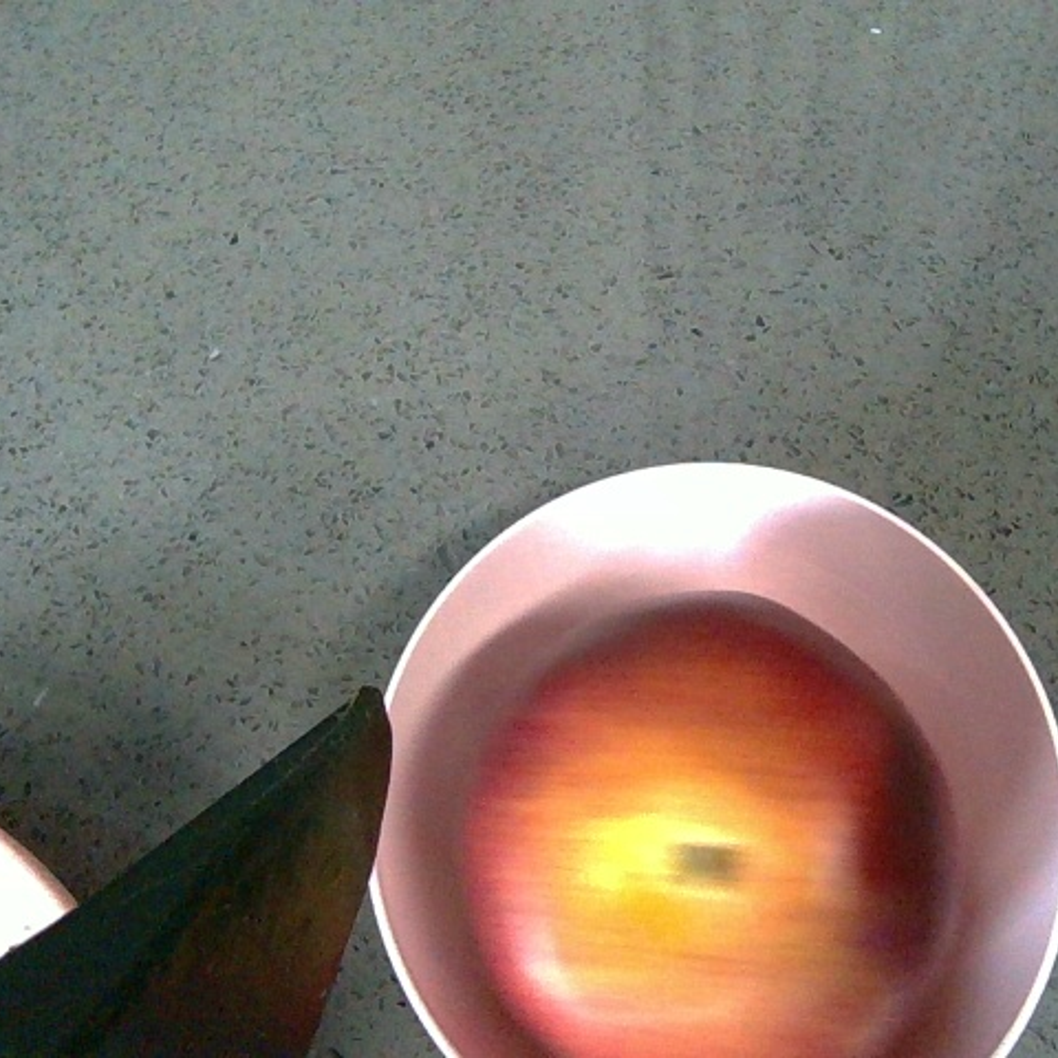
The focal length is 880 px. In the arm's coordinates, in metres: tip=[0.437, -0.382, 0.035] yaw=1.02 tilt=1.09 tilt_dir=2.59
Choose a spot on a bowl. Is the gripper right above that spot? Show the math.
Bowl: pixel (966, 640)
Going straight down, the gripper lands at: (691, 889)
Error right in the picture ≈ 0.047 m
Error up in the picture ≈ 0.034 m
Picture right, in the arm's axes = (cos(yaw), sin(yaw)) = (cos(1.02), sin(1.02)) = (0.523, 0.852)
Picture up, in the arm's axes = (-sin(yaw), cos(yaw)) = (-0.852, 0.523)
Move = error right · picture right + error up · picture up = 0.047 · (0.523, 0.852) + 0.034 · (-0.852, 0.523) = (-0.004, 0.058) m
New position = tip + move = (0.437, -0.382) + (-0.004, 0.058) = (0.433, -0.324) m
Length of the move = √((-0.004)² + 0.058²) = 0.058 m
Lined up (within 0.02 m)? 0.058 ≥ 0.02, so no
